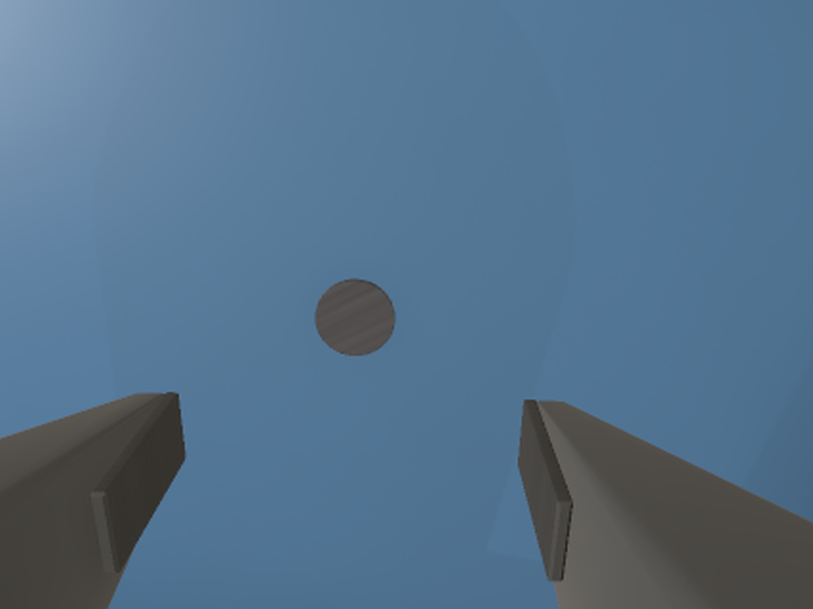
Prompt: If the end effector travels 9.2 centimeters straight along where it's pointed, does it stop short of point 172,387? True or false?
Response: False.

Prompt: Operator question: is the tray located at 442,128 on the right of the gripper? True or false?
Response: True.

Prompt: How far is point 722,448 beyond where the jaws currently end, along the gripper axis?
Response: 5.1 centimeters.

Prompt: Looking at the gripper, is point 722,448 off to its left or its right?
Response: Right.

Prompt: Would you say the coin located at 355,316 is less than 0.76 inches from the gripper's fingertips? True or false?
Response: False.

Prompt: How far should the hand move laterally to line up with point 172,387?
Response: Left 5.1 centimeters.

